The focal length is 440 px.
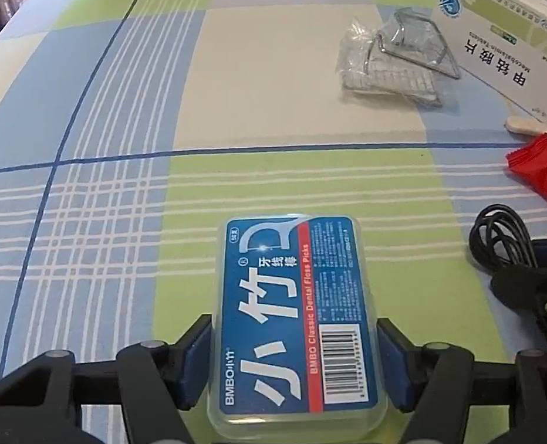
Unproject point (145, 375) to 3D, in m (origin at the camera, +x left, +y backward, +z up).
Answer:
(0.027, -0.086, -0.032)

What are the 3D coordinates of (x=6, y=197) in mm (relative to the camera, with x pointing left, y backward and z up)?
(154, -219, 14)

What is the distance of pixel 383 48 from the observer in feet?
0.826

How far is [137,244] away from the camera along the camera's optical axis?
20.2 cm

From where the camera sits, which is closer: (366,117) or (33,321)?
(33,321)

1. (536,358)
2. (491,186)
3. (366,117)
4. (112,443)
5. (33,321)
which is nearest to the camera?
(536,358)

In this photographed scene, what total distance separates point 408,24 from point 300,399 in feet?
0.811

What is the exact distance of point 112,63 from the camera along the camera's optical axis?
0.293m

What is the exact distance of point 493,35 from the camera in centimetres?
24.7

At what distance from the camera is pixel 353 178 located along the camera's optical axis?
223 mm

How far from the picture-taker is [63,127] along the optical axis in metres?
0.252

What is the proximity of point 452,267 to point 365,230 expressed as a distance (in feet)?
0.148

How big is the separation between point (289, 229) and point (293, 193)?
0.069 meters

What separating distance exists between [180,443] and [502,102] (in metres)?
0.287

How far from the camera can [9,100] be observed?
275 mm

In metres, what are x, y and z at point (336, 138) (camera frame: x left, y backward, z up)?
(-0.035, -0.241, 0.047)

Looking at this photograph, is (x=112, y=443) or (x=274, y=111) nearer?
(x=112, y=443)

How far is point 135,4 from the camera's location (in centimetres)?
35.0

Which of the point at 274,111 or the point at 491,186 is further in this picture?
the point at 274,111

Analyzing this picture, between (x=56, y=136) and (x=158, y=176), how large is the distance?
0.084 metres

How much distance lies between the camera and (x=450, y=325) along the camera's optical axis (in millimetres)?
173

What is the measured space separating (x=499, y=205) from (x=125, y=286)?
7.09 inches

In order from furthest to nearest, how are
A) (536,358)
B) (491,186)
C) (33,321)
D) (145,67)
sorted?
(145,67) > (491,186) > (33,321) > (536,358)
